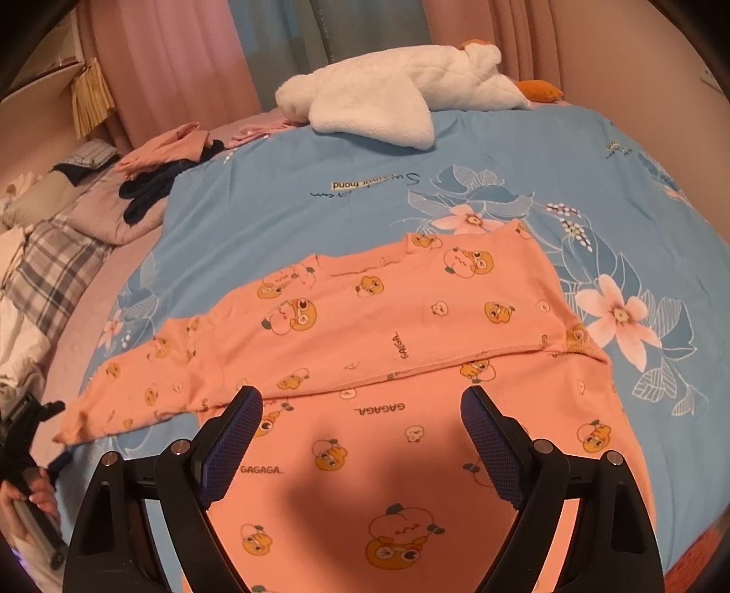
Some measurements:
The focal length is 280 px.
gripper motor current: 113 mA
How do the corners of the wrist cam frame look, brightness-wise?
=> dark, nearly black
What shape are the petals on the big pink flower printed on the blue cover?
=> They're elongated with pointed tips.
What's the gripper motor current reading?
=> 113 mA
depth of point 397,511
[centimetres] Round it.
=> 14
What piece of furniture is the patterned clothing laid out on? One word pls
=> bed
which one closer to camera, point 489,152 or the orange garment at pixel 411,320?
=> orange garment at pixel 411,320
